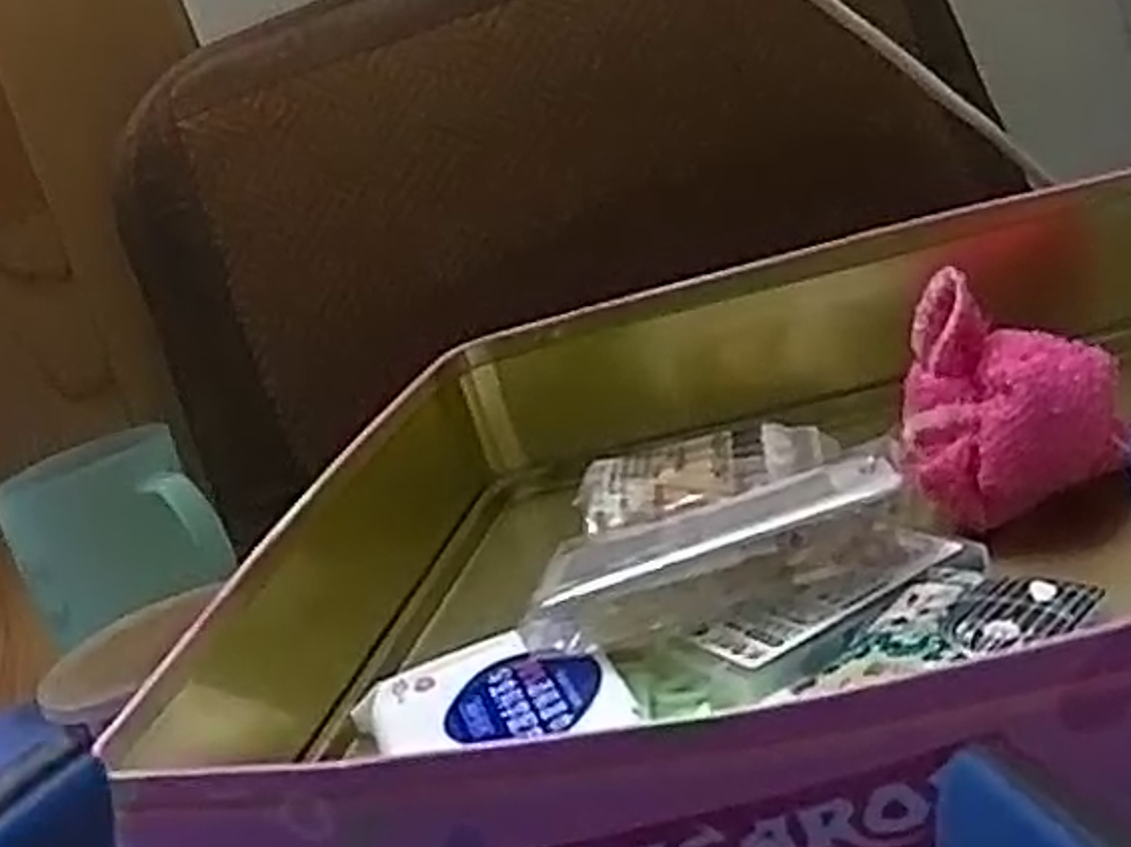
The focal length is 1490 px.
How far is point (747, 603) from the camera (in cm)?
39.7
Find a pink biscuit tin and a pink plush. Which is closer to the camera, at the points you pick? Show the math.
Pink biscuit tin: at (765, 843), depth ~ 25.9 cm
Pink plush: at (1011, 419), depth ~ 39.8 cm
Depths: 25.9 < 39.8
Closer to the camera: pink biscuit tin
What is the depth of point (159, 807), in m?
0.298
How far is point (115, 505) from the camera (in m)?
0.536
